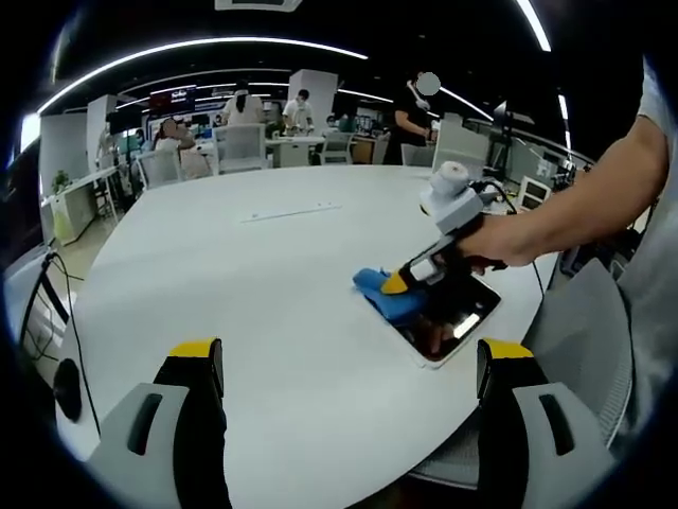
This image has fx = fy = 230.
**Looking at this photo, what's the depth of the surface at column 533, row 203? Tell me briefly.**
950mm from the camera.

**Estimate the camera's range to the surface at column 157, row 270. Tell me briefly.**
About 349mm from the camera.

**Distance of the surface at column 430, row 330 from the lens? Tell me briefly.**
I'd estimate 300mm.

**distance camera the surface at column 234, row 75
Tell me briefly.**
Somewhere near 3858mm.

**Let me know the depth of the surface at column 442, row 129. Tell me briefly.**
Somewhere near 1059mm.

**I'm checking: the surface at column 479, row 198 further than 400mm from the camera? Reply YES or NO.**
NO.

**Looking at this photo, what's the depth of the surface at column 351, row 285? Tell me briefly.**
381mm, roughly.

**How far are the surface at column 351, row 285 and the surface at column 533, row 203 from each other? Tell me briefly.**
roughly 1253mm

